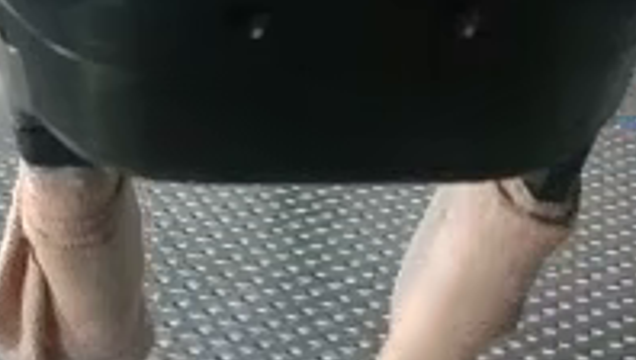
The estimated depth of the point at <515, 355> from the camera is 61.6 centimetres.
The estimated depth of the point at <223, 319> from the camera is 61.7 centimetres.
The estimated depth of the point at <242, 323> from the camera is 61.7 centimetres.
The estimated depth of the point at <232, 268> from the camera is 66.3 centimetres.
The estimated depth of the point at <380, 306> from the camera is 64.2 centimetres.
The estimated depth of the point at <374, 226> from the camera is 72.0 centimetres.
